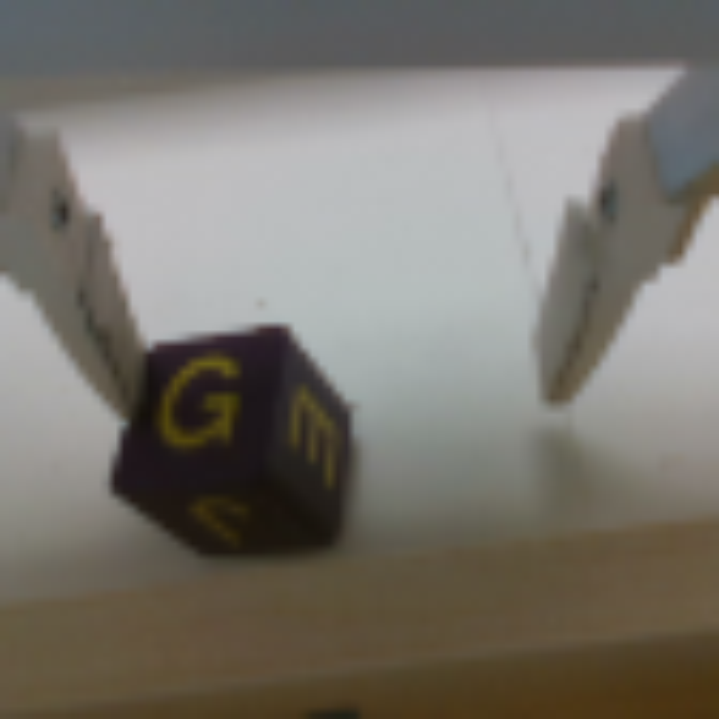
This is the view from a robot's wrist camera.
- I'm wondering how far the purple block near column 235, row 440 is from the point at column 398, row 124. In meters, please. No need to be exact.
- 0.13 meters
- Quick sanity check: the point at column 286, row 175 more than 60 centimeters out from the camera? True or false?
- false
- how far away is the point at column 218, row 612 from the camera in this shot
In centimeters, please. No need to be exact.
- 13 centimeters
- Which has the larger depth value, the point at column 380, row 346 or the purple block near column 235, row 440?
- the point at column 380, row 346
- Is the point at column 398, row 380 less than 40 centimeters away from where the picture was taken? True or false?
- true
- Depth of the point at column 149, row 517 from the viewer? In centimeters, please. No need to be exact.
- 18 centimeters
